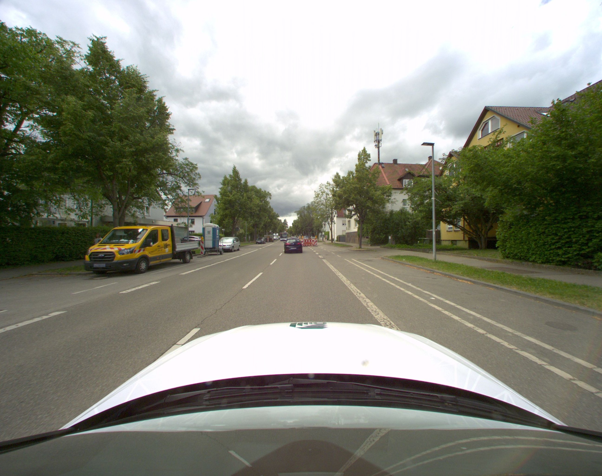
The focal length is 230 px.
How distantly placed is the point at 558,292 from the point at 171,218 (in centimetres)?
6362

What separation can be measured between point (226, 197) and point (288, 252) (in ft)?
49.8

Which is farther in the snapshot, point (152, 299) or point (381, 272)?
point (381, 272)

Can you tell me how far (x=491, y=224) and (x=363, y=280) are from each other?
1380 cm

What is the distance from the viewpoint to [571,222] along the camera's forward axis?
7.93 meters

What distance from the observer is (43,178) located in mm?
11285

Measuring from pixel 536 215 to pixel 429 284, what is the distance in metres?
6.28

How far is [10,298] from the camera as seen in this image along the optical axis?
240 inches

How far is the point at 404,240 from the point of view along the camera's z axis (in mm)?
23313

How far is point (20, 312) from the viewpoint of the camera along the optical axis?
4.87 meters

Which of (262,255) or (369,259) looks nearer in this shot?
(369,259)

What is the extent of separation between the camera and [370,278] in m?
8.15

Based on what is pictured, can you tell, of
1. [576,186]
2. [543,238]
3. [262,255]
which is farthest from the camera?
[262,255]

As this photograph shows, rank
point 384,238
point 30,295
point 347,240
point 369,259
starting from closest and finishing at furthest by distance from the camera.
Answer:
1. point 30,295
2. point 369,259
3. point 384,238
4. point 347,240

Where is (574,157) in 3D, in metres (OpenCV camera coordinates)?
(8.55, -2.48, 7.14)

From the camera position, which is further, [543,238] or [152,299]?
[543,238]

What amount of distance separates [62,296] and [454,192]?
19.9 meters

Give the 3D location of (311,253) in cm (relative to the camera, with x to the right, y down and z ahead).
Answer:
(58, 151, 2073)

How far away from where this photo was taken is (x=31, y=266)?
11.9 meters

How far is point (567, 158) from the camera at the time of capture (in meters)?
6.84

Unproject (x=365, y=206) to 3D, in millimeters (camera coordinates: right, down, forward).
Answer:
(5923, -2917, 22215)

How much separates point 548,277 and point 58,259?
23.5 m

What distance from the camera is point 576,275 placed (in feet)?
24.0
